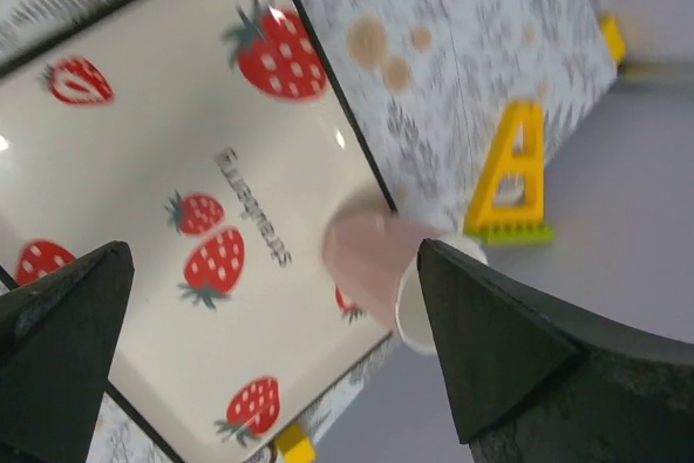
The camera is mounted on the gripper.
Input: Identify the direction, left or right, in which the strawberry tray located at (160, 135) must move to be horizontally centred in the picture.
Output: right
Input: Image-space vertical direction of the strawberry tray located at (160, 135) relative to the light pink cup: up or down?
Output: up
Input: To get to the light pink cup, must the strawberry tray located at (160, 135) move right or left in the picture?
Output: right
